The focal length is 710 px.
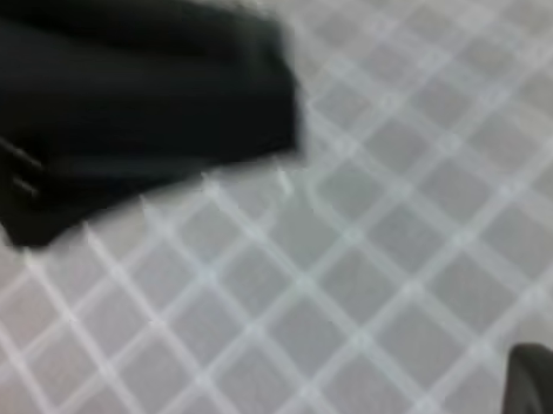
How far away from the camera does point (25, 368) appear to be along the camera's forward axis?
42.8 cm

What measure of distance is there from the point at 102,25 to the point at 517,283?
0.298m

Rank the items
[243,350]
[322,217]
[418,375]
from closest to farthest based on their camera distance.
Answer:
[418,375] → [243,350] → [322,217]

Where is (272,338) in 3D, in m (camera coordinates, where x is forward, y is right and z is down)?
(0.396, -0.002, 0.074)

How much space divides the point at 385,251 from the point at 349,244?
22 millimetres

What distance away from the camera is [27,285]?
462mm

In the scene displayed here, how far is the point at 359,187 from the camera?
1.426 feet

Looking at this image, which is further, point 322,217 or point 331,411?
point 322,217

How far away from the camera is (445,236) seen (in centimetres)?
40.2

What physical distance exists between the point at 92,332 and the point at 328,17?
272 mm

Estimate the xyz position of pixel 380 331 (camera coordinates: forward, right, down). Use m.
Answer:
(0.382, 0.056, 0.067)

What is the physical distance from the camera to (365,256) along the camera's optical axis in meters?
0.408

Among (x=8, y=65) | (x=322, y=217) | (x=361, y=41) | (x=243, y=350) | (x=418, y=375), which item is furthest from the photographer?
(x=361, y=41)

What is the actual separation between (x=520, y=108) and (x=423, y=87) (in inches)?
2.46

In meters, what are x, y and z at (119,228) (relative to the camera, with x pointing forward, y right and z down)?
(0.465, -0.102, 0.014)

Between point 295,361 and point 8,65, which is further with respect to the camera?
point 295,361

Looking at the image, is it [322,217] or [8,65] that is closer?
[8,65]

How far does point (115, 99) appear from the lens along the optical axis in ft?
0.426

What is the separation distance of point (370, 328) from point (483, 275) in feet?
0.220

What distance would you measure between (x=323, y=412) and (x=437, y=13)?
280 mm

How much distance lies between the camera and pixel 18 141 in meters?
0.134

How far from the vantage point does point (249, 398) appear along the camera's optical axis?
38.1 cm

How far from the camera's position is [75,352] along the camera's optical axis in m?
0.425
